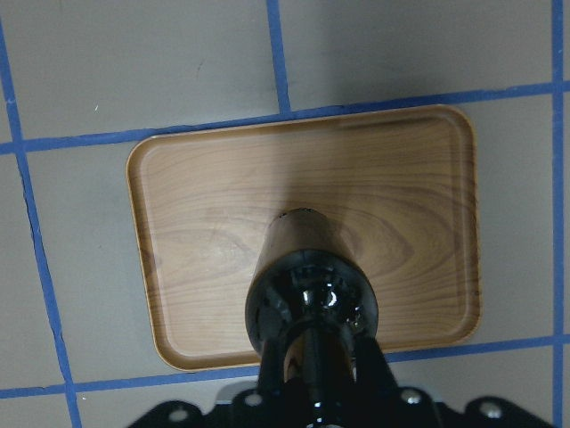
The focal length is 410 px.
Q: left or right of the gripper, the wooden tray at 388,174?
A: Going by the photo, right.
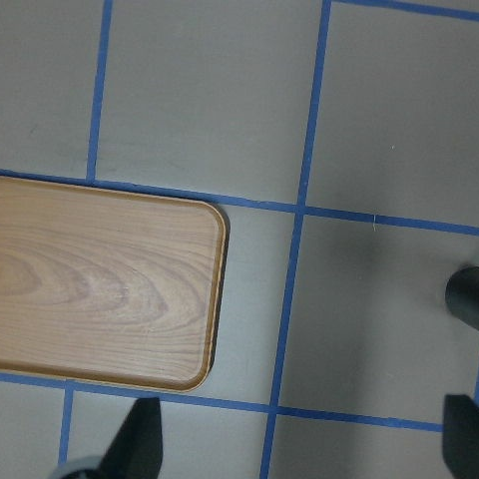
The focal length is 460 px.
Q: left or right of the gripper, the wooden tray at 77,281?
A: Going by the photo, left.
